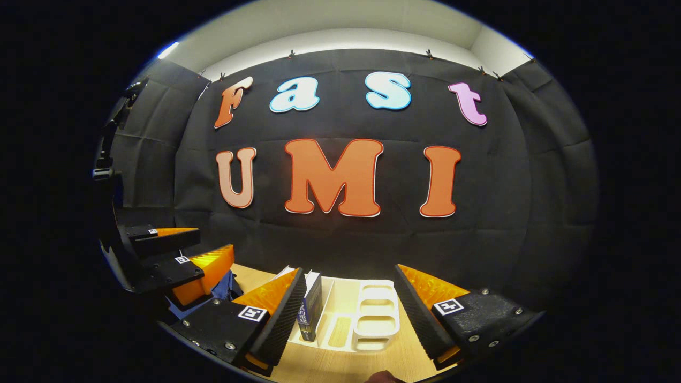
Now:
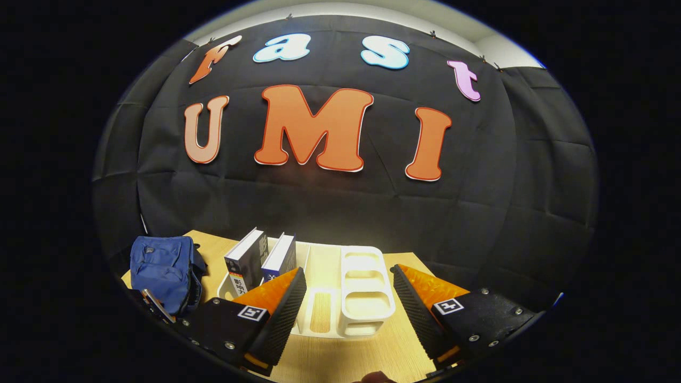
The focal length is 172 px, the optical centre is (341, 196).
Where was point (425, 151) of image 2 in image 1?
[438, 190]
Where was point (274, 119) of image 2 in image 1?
[299, 173]
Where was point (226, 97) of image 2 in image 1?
[253, 149]
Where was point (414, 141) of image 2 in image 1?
[426, 182]
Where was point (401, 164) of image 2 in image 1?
[415, 205]
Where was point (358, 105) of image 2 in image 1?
[370, 155]
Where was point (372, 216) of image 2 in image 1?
[392, 253]
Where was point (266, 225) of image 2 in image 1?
[298, 264]
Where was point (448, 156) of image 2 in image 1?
[460, 190]
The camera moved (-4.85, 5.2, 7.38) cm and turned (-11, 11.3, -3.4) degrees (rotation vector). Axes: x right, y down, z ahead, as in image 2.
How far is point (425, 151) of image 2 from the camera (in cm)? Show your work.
In image 1: (438, 190)
Lens distortion: too large to triangulate
Estimated depth ≈ 50.3 cm
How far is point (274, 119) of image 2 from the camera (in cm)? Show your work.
In image 1: (299, 173)
Lens distortion: too large to triangulate
Estimated depth ≈ 44.7 cm
